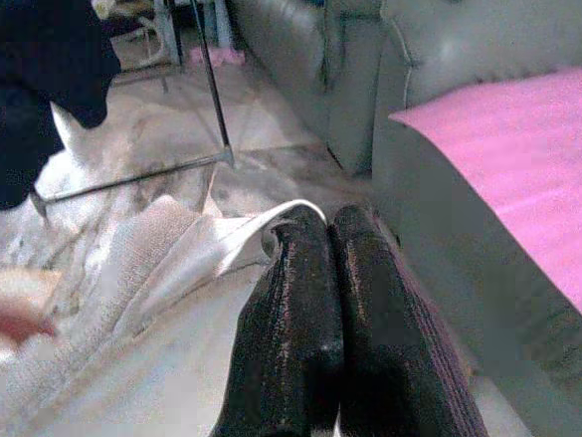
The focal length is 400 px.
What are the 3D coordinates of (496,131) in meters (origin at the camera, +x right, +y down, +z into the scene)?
(0.317, -0.133, 0.616)

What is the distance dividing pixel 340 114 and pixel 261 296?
1043 mm

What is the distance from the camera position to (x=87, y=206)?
43.62 inches

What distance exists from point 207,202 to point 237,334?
1.070 metres

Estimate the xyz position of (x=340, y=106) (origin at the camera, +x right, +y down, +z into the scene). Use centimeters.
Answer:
(12.9, -29.1, 104.3)

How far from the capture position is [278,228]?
8.0 cm

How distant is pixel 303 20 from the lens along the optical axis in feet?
3.393

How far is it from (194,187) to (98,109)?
0.427m

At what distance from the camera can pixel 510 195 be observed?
0.537m

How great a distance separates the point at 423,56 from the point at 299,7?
508mm

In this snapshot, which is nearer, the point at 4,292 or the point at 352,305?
the point at 352,305

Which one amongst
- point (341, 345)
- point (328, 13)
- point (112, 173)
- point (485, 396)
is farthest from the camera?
point (112, 173)

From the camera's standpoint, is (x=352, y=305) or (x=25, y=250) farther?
(x=25, y=250)

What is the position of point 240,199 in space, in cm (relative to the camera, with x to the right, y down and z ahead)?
(-14.0, -5.1, 111.0)

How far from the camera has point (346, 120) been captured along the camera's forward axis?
1041 millimetres

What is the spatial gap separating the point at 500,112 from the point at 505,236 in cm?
22.1

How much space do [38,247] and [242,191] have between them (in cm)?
53.2

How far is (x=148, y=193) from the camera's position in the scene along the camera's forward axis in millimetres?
1140

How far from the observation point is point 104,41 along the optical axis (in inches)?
28.58

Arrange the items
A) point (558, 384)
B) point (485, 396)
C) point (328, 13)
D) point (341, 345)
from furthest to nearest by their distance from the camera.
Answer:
point (328, 13), point (485, 396), point (558, 384), point (341, 345)

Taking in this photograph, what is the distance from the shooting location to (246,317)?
2.49 inches

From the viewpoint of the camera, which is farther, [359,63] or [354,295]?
[359,63]

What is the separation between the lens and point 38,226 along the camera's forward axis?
3.487ft
